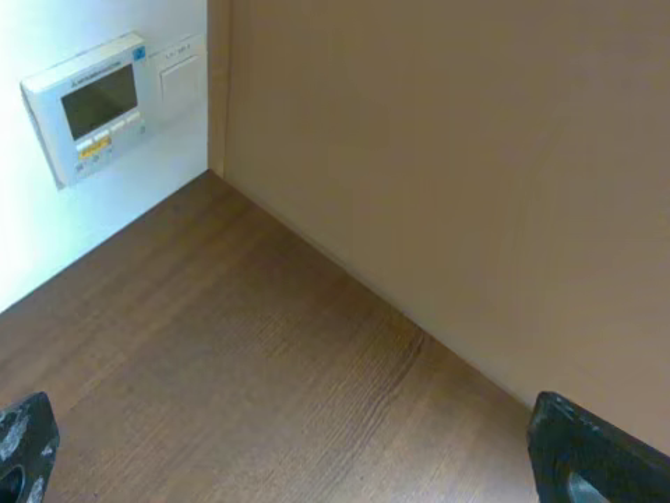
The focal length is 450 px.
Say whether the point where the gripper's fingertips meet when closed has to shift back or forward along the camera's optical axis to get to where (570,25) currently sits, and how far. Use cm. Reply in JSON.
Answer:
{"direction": "forward", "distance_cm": 25.1}

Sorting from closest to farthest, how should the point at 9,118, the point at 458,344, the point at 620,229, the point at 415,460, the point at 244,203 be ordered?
the point at 9,118 < the point at 620,229 < the point at 415,460 < the point at 458,344 < the point at 244,203

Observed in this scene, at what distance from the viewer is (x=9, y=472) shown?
7.1cm

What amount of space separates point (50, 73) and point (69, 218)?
187 mm

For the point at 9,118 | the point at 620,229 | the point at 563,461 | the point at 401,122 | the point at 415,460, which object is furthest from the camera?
the point at 415,460

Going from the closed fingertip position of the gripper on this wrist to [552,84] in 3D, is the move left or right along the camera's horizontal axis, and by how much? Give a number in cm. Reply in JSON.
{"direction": "right", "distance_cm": 18.1}

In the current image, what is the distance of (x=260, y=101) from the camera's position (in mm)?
565

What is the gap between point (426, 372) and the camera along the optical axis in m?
0.595

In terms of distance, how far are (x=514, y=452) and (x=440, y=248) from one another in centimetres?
26.5

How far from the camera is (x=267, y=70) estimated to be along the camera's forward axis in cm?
53.1

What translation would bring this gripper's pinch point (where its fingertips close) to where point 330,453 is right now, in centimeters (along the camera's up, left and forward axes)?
(-19.0, -0.2, 41.2)

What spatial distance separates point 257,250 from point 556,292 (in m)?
0.371

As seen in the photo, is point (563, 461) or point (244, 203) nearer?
point (563, 461)

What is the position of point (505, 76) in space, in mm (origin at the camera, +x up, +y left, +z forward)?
(147, -142, 390)

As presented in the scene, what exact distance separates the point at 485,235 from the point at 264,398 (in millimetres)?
306

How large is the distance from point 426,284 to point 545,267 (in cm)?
14.9

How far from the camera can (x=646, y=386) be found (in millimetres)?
489

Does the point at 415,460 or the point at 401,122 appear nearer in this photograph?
the point at 401,122

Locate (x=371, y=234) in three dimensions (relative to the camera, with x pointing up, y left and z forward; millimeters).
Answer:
(22, -46, 589)

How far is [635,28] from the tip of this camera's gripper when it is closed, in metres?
0.368

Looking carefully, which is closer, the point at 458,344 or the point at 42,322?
the point at 42,322

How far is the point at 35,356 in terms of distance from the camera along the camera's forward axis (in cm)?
47.9

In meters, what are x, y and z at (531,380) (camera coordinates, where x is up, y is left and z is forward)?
(-0.159, -0.241, 0.579)

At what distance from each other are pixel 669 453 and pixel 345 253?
0.427 metres

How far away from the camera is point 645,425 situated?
51.9 cm

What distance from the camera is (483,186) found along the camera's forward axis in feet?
1.512

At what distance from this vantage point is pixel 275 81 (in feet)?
1.752
